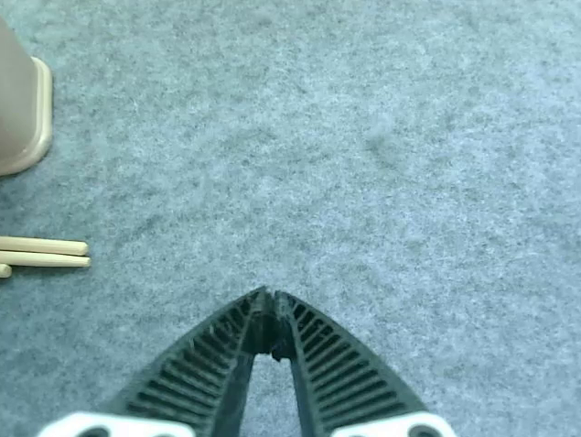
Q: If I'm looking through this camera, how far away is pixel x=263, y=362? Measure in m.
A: 0.159 m, roughly.
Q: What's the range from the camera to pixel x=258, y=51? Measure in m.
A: Looks like 0.230 m.
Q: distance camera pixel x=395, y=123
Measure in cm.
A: Maybe 20.9 cm.
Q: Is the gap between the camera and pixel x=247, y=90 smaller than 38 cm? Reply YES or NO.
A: YES
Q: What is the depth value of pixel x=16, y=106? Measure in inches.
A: The camera is 7.4 in from pixel x=16, y=106.
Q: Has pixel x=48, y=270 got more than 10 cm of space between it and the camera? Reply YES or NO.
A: YES
